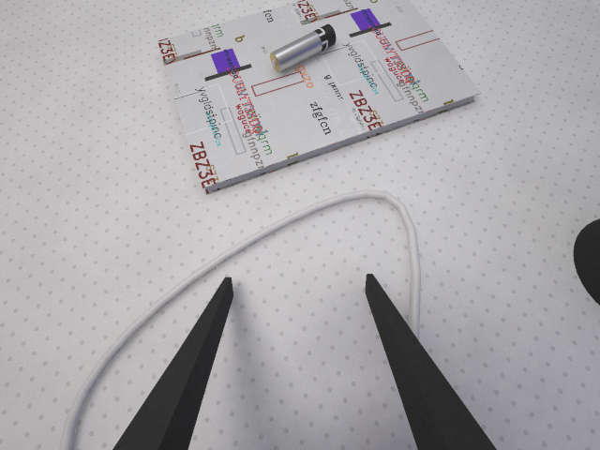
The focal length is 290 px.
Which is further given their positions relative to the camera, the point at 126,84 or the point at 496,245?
the point at 126,84

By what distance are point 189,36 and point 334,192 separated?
0.572ft

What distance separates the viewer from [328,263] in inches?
6.92

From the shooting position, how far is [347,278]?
0.566 feet

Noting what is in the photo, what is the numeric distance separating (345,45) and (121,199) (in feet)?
0.654

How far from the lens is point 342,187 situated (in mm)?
193

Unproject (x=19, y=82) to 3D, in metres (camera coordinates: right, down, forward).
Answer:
(-0.223, -0.113, 0.229)

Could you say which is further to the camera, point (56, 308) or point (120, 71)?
point (120, 71)

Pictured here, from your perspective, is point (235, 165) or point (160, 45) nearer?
point (235, 165)

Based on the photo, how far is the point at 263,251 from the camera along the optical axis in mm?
179

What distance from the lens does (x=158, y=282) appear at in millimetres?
173

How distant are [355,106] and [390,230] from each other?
0.091m

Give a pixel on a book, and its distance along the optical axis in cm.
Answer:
(311,96), 20.8 cm

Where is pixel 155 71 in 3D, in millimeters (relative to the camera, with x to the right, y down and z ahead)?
(-116, -122, 231)

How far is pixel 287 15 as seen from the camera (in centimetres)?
23.7

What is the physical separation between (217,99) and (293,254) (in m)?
0.125

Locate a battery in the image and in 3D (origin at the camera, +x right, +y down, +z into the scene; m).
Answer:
(303, 48), at (0.002, -0.127, 0.207)

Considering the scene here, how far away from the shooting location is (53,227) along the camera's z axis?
7.35 inches

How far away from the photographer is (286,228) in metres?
0.184
